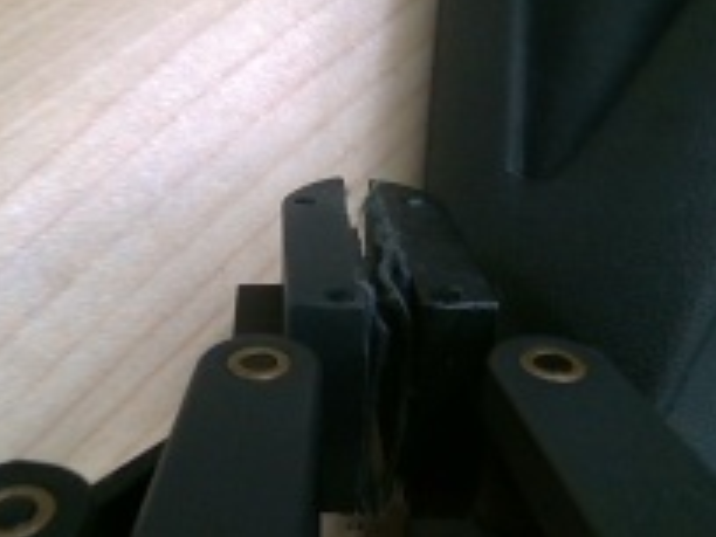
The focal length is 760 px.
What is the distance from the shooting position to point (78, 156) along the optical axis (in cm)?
11.7

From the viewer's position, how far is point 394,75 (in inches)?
5.51

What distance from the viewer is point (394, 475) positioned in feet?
0.283

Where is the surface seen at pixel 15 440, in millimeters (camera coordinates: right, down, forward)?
(-49, 25, 106)

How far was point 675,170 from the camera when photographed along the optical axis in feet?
0.358

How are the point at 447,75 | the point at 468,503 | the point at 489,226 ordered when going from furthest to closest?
the point at 447,75, the point at 489,226, the point at 468,503

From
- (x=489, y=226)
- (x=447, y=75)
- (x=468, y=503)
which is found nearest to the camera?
(x=468, y=503)

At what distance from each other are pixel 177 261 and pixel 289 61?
42 millimetres

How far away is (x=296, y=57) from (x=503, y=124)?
0.134 feet

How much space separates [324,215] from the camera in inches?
3.82

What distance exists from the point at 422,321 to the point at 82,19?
0.083 meters

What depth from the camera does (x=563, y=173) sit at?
11.0cm

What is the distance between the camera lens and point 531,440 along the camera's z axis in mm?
67

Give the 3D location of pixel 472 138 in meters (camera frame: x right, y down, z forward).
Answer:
(0.017, -0.020, 0.116)

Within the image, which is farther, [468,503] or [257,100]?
[257,100]

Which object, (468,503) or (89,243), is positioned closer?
(468,503)

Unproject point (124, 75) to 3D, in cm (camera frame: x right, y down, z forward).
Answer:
(-3.9, -3.2, 12.3)

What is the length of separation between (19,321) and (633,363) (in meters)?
0.084

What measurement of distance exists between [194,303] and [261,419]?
0.182 ft

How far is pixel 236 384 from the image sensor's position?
2.81 inches

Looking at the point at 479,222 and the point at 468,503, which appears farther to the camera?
the point at 479,222

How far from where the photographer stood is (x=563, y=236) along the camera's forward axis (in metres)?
0.103
